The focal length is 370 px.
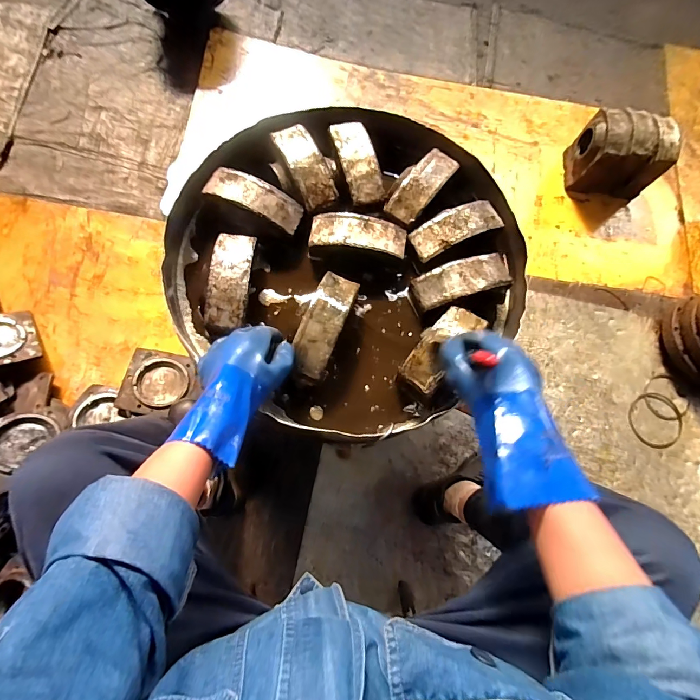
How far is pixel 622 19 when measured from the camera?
144.0 cm

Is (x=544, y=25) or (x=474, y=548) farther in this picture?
(x=544, y=25)

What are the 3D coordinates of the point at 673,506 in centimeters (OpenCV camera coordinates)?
(76.9, 37.2, 88.9)

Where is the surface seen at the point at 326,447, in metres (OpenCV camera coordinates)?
(-0.055, 0.231, 0.885)

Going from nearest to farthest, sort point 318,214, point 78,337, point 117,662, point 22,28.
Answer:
point 117,662 < point 318,214 < point 78,337 < point 22,28

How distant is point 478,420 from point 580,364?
28.66 inches

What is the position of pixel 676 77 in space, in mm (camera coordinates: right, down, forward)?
(1189, -994, 1360)

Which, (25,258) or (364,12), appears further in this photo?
(364,12)

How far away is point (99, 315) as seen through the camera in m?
1.00

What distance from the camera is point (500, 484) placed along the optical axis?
359mm

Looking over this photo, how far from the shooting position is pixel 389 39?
4.418 feet

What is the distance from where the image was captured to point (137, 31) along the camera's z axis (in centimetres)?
130.9

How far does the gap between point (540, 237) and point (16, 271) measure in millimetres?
1526

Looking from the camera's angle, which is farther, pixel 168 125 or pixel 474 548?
pixel 168 125

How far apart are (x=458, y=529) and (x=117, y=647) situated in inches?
30.20

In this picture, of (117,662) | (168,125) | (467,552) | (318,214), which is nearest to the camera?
(117,662)

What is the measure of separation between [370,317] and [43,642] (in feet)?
1.71

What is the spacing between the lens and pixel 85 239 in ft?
3.54

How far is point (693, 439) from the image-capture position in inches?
36.61

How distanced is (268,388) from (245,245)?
0.823 feet

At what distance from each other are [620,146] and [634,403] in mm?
703

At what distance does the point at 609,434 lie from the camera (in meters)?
0.95

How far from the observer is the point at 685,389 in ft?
3.13
